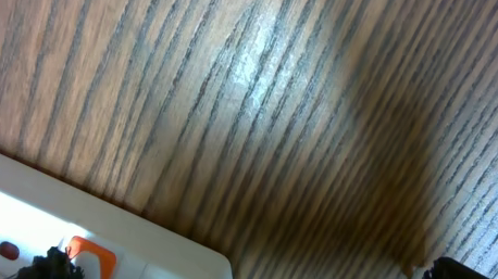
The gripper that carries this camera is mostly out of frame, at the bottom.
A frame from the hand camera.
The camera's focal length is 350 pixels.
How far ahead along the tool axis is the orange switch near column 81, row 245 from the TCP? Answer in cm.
0.9 cm
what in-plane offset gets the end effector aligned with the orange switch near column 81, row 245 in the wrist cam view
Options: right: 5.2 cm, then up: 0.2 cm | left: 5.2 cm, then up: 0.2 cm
left: 5.2 cm, then up: 0.2 cm
